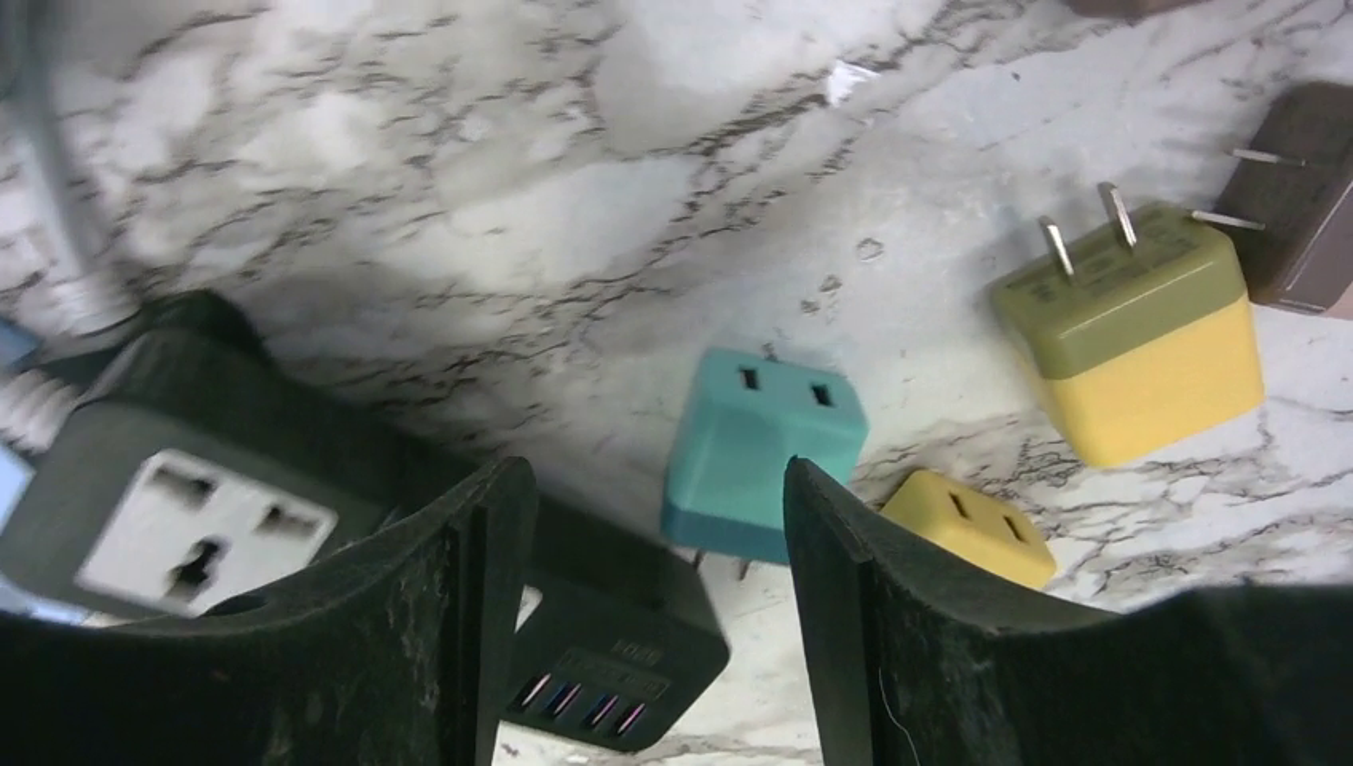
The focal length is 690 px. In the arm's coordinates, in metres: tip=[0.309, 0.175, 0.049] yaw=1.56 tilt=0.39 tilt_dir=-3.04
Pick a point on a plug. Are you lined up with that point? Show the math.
Plug: pixel (1125, 315)
Where the gripper would land: (667, 393)
Offset right in the picture ≈ 0.095 m
Offset up in the picture ≈ 0.033 m
Picture right, in the arm's axes = (cos(yaw), sin(yaw)) = (cos(1.56), sin(1.56)) = (0.011, 1.000)
Picture up, in the arm's axes = (-sin(yaw), cos(yaw)) = (-1.000, 0.011)
Move = offset right × picture right + offset up × picture up = 0.095 × (0.011, 1.000) + 0.033 × (-1.000, 0.011) = (-0.032, 0.095) m
Goal = tip + move = (0.309, 0.175) + (-0.032, 0.095) = (0.277, 0.270) m
Distance to move = √((-0.032)² + 0.095²) = 0.100 m
Lined up (within 0.02 m)? 0.100 ≥ 0.02, so no
